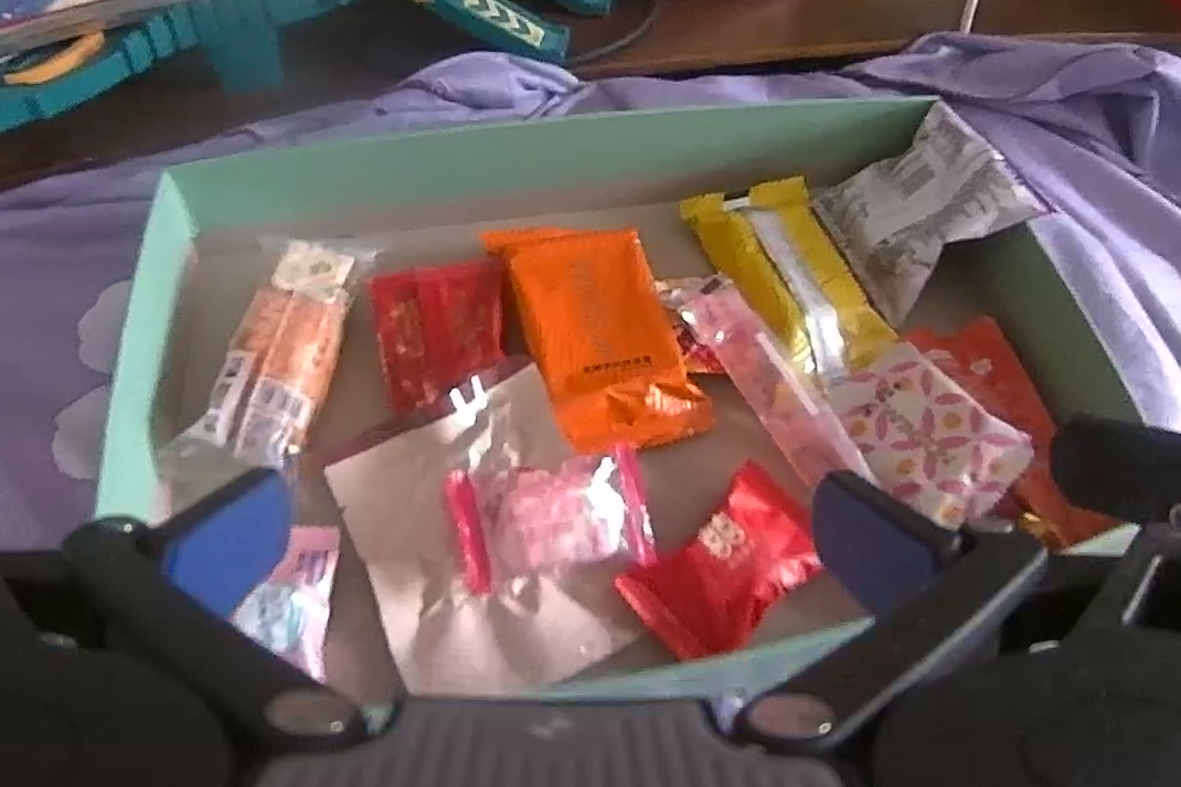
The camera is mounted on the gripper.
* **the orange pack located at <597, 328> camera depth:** 12.6 inches
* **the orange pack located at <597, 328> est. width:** 2.2 inches
